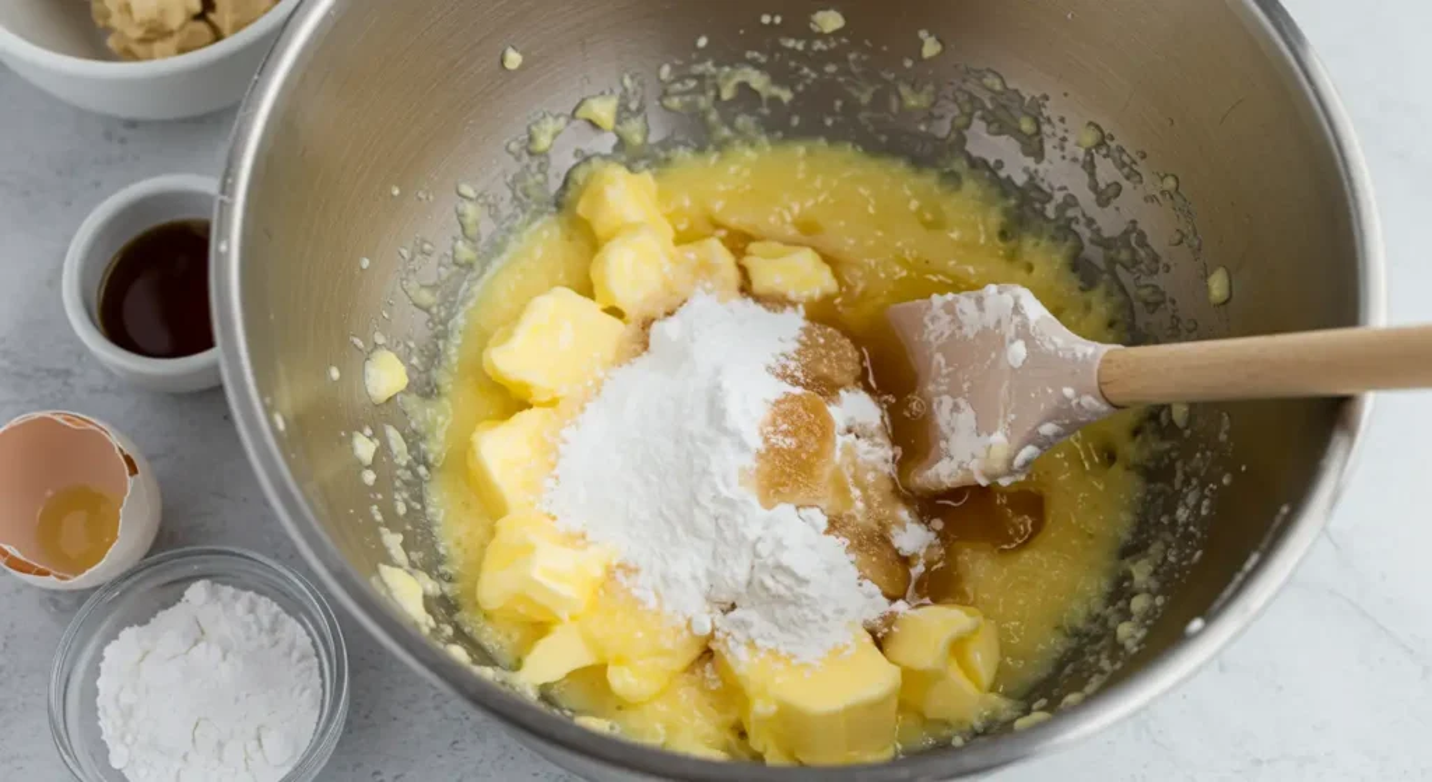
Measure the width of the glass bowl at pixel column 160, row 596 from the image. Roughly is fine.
75 millimetres.
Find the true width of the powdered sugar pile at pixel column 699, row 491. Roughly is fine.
93 millimetres.
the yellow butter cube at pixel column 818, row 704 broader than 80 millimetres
No.
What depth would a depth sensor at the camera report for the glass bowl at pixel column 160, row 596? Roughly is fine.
490 millimetres.
